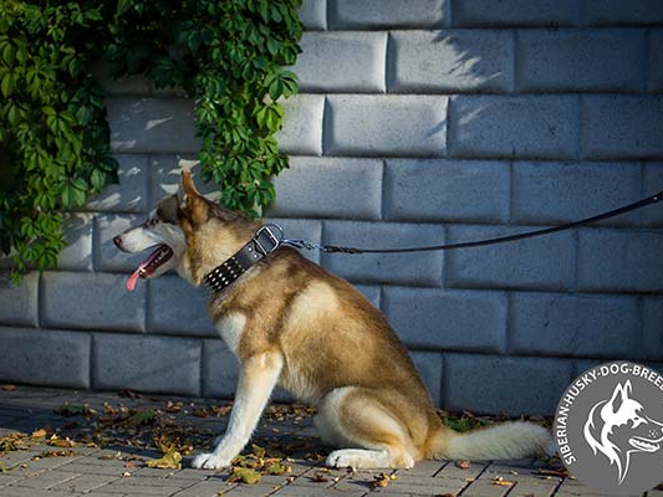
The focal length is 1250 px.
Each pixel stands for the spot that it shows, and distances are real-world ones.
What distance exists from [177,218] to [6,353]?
2.60 m

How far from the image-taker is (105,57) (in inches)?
317

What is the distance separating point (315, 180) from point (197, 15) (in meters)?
1.25

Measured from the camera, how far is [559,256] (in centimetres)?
744

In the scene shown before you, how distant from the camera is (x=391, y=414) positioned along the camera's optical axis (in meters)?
6.02

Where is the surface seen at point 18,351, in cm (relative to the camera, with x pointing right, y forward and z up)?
(-210, 833, -69)

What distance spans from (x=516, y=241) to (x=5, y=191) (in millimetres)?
3316

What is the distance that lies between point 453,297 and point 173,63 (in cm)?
226

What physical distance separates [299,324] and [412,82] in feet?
6.78

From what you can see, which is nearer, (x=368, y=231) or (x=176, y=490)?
(x=176, y=490)

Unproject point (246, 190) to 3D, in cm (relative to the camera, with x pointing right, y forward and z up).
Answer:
(-52, 769, 36)

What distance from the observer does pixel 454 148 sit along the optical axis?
24.8ft

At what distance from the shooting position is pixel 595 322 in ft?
24.2

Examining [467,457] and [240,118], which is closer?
[467,457]

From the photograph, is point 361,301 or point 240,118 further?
point 240,118

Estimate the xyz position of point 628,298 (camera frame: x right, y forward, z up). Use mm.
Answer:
(1747, 7354, -296)

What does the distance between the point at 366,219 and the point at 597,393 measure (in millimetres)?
2042

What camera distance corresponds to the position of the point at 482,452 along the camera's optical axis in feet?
19.9

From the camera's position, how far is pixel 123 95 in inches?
320

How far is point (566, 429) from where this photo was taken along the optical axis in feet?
19.6

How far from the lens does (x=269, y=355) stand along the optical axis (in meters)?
6.13
